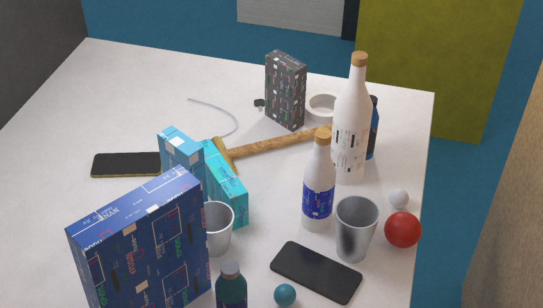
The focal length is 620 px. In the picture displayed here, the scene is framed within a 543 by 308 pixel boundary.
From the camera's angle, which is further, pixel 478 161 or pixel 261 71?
pixel 478 161

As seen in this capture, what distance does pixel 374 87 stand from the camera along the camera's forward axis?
158.0cm

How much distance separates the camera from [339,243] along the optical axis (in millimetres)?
1142

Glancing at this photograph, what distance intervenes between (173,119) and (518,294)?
85.0cm

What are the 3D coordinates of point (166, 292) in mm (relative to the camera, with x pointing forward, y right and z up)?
(1029, -173, -228)

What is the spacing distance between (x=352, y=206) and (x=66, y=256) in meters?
0.544

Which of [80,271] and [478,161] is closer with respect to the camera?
[80,271]

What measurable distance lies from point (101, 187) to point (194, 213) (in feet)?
1.358

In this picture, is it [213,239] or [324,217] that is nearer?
[213,239]

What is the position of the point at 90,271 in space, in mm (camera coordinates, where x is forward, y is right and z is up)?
(871, -253, -164)

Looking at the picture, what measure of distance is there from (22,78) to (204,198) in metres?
0.604

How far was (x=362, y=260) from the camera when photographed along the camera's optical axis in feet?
3.835

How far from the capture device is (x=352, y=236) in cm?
110.1

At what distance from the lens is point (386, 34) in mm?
2325

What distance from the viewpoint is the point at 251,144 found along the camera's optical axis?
1.376m

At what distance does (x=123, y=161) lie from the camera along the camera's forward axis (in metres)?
1.355

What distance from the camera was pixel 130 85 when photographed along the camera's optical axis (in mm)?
1576
